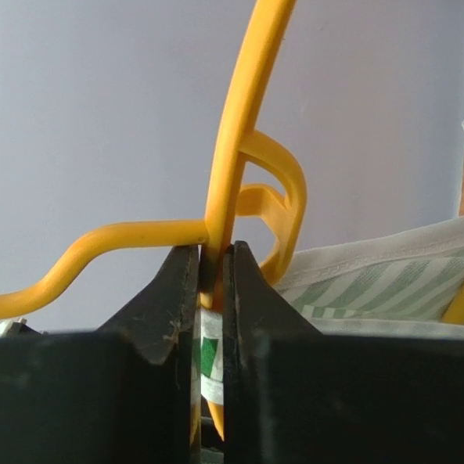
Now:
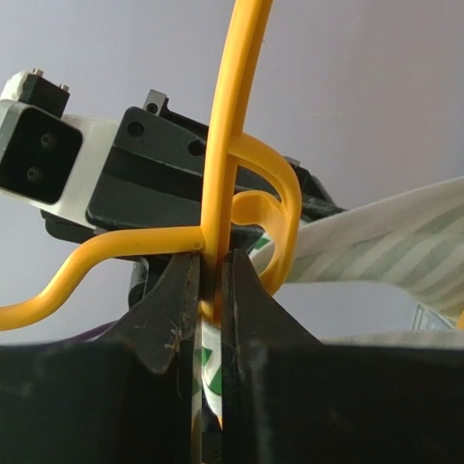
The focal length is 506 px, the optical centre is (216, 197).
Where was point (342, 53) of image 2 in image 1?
[294, 139]
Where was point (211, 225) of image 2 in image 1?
moved
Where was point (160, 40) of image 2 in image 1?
[99, 141]
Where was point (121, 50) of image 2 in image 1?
[57, 155]
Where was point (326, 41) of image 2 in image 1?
[277, 129]
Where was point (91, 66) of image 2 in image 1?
[23, 175]
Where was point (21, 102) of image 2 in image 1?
moved
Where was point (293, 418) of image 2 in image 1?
on the gripper
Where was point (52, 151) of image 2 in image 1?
moved
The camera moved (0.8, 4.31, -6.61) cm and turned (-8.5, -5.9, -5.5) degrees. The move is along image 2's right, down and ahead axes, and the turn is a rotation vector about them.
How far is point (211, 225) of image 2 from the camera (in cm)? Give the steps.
In image 1: it moved, so can't triangulate
Estimated depth ≈ 12.9 cm
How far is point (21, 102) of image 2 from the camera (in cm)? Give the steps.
In image 1: it moved, so can't triangulate
Estimated depth ≈ 24.3 cm
